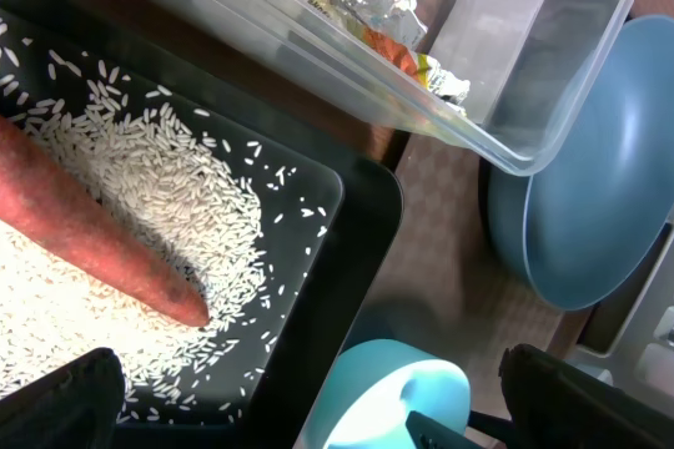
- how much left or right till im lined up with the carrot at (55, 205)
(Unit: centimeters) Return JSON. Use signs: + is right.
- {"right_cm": -8.9}
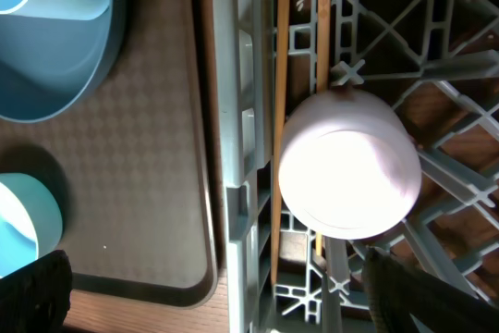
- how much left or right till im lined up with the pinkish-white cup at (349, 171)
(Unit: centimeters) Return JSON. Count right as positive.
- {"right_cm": 5.8}
